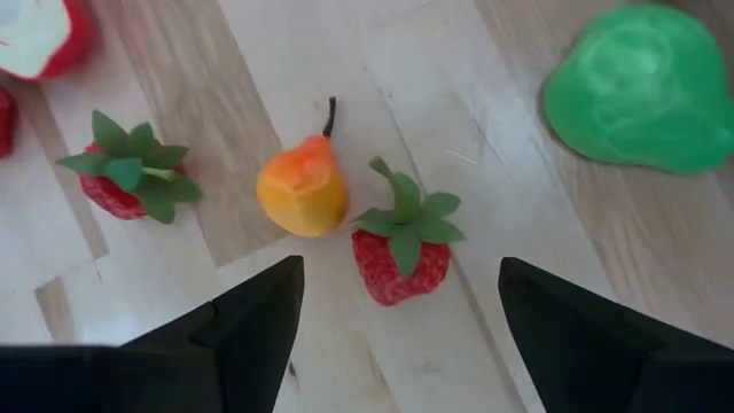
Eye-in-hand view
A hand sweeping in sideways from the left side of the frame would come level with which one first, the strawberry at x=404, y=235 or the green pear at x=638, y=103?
the strawberry
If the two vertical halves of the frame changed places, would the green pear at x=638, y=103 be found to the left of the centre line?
yes
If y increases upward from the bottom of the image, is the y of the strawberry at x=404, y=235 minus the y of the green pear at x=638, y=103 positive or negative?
negative
